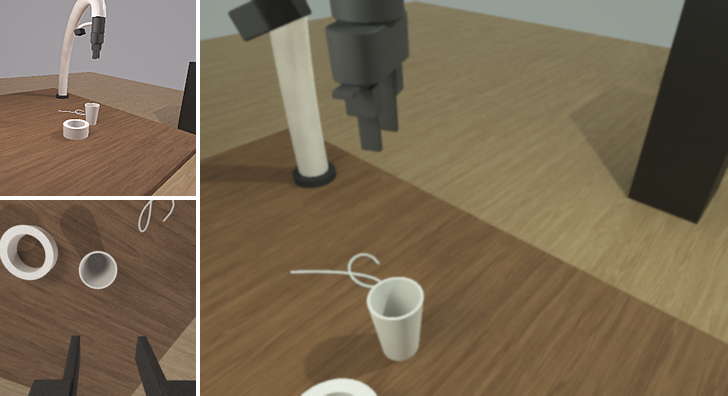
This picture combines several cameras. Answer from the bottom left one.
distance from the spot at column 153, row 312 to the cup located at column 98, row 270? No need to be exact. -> 18 centimeters
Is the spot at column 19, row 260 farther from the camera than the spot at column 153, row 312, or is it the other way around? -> The spot at column 153, row 312
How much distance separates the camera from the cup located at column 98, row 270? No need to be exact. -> 41 centimeters
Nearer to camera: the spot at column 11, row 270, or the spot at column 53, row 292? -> The spot at column 11, row 270
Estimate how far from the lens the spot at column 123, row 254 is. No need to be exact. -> 40 centimeters
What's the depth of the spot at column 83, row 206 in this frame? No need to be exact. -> 36 centimeters
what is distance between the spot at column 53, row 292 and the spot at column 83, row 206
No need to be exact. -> 20 centimeters
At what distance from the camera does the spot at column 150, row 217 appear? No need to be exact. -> 38 centimeters
